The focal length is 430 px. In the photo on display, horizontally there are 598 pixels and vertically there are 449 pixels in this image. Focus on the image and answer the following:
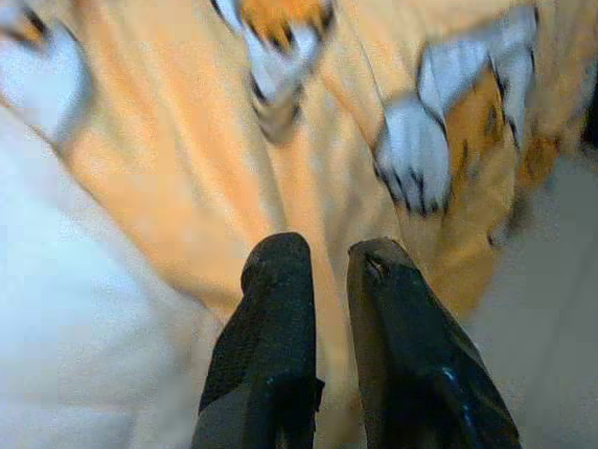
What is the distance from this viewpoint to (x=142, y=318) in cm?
23.2

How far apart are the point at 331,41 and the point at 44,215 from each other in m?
0.228

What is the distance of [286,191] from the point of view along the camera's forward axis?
0.279 metres

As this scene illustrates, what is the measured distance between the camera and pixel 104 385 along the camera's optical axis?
0.713 feet

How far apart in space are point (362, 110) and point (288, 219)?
11.0 cm

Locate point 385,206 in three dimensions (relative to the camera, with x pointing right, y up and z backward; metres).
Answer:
(0.069, 0.014, -0.345)

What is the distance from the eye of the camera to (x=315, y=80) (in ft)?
0.993

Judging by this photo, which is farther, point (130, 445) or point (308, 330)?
point (130, 445)

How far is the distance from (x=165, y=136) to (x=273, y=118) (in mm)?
72

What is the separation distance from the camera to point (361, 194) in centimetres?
32.1

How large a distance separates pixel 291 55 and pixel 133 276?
184 mm

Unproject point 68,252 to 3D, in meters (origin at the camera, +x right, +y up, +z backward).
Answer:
(-0.126, -0.015, -0.231)

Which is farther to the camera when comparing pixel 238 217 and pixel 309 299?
pixel 238 217

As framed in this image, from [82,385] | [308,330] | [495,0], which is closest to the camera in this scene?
[308,330]

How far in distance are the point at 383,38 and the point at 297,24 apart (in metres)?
0.075

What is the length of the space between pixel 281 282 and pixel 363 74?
0.290 metres

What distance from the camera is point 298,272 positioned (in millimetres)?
79

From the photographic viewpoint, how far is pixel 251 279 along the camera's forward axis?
0.265ft

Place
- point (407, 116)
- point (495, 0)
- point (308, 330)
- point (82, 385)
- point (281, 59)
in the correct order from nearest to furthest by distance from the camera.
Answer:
point (308, 330)
point (82, 385)
point (281, 59)
point (407, 116)
point (495, 0)

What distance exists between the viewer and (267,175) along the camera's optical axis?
0.264 metres

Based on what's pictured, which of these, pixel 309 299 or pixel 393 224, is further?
pixel 393 224

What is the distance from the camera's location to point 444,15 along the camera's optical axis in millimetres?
375

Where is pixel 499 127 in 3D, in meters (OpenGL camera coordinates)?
(0.207, 0.101, -0.443)
